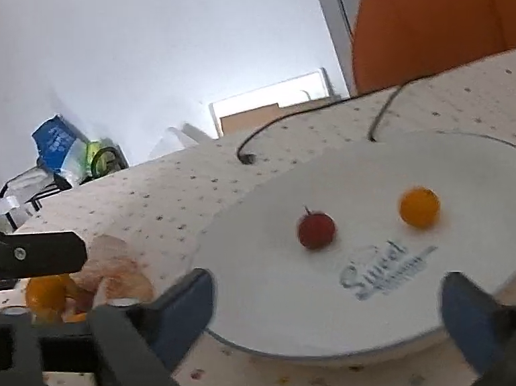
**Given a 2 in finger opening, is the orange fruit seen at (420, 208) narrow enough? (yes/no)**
Yes

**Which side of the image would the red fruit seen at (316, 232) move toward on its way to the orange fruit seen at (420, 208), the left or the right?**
right

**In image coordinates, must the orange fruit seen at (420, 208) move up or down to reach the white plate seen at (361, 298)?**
down

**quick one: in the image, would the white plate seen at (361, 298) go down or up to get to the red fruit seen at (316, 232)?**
up

